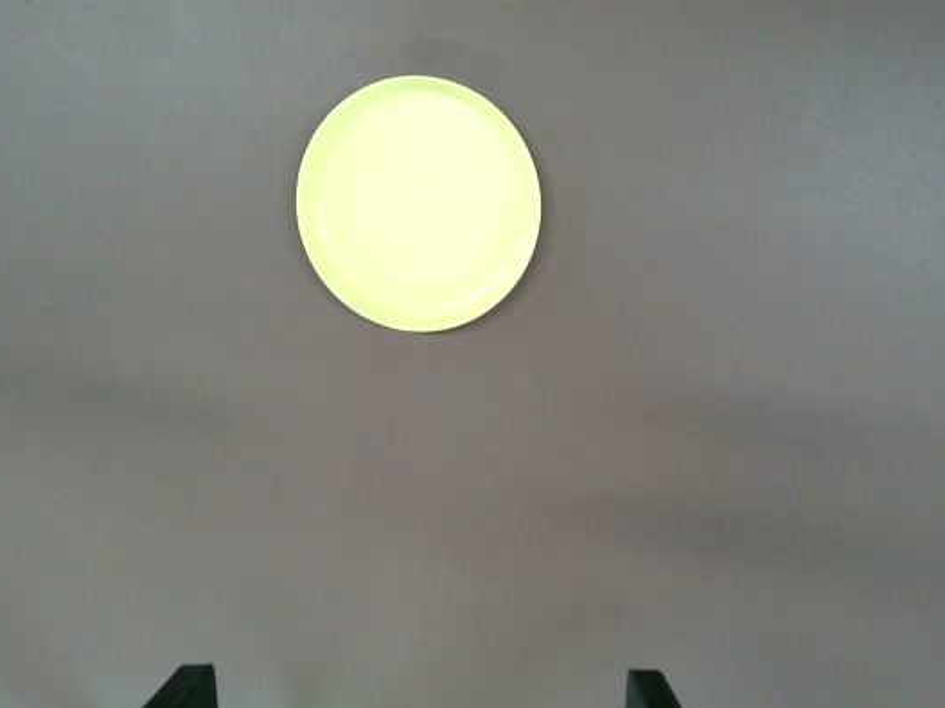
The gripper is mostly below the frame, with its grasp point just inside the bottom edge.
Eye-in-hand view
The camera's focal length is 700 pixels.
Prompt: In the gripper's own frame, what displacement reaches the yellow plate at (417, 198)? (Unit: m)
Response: Move 0.030 m left, 0.197 m up and 0.399 m forward.

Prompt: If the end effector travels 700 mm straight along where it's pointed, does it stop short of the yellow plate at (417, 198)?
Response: no

